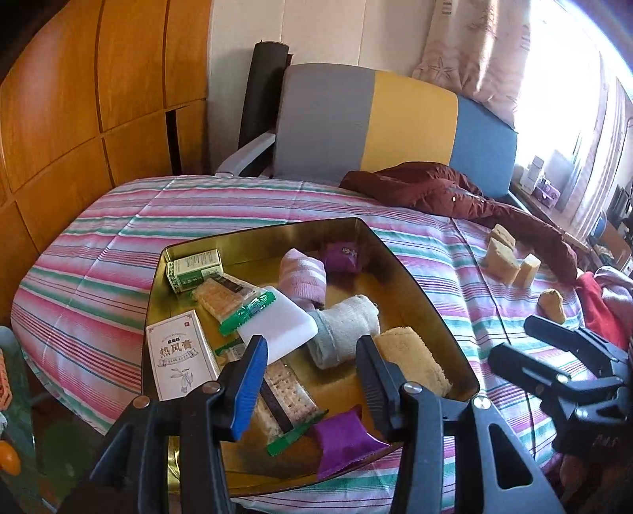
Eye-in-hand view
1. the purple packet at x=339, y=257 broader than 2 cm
yep
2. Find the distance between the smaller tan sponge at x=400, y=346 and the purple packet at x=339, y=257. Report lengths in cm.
approximately 14.8 cm
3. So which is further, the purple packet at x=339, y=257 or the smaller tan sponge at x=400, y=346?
the purple packet
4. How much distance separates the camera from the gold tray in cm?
approximately 32.5 cm
